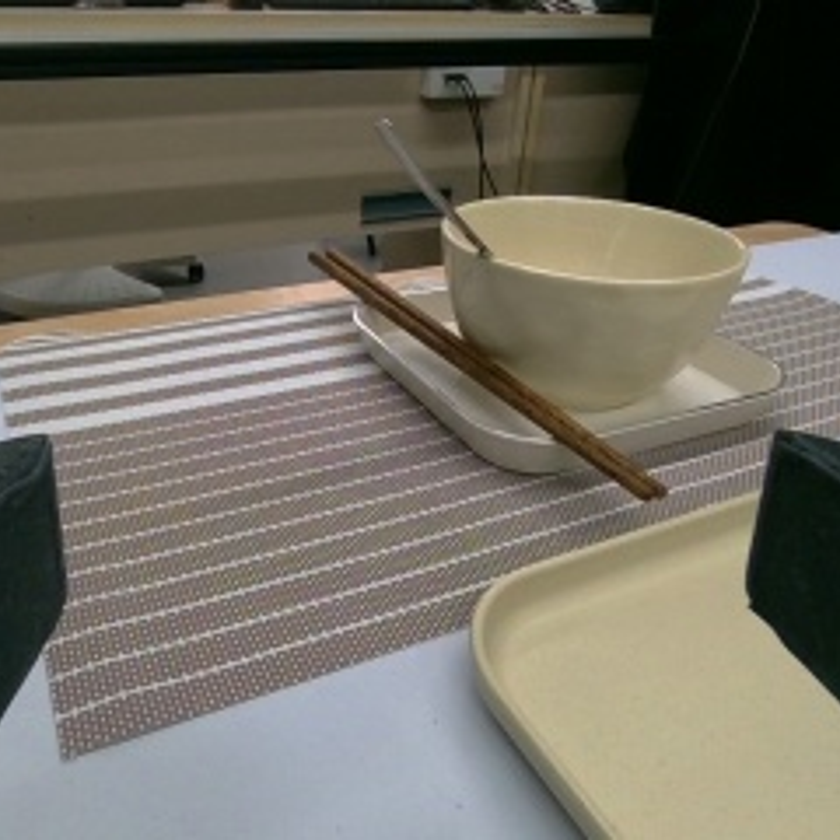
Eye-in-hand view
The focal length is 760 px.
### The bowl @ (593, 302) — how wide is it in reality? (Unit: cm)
10.0 centimeters or so.

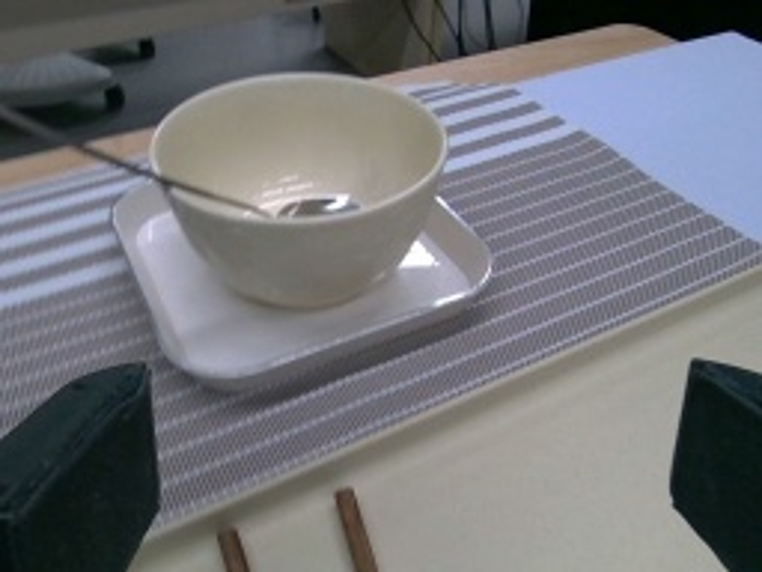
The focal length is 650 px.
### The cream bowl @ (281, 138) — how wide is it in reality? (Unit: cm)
10.0 centimeters or so.

